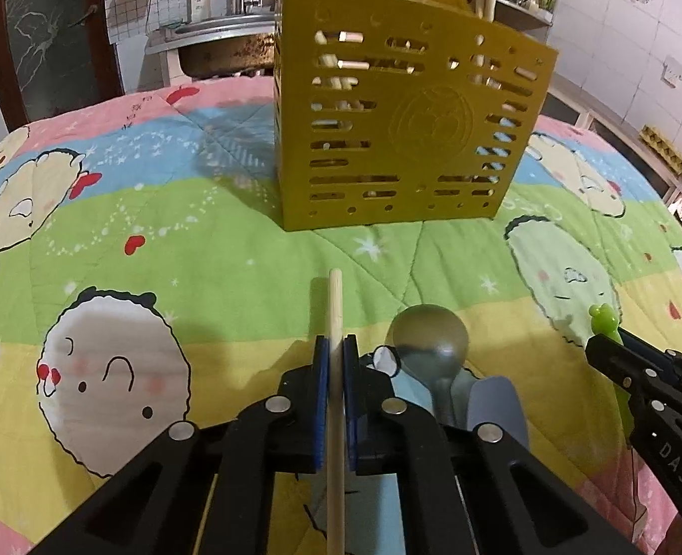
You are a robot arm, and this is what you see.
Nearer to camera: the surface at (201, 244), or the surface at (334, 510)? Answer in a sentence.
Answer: That's the surface at (334, 510).
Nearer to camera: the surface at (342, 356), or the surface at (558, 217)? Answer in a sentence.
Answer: That's the surface at (342, 356).
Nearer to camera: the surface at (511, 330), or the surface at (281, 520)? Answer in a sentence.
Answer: That's the surface at (281, 520).
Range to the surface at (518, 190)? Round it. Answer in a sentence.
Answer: It's roughly 23 cm from the lens.
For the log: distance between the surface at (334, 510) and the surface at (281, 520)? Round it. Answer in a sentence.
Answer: It comes to 2 cm.
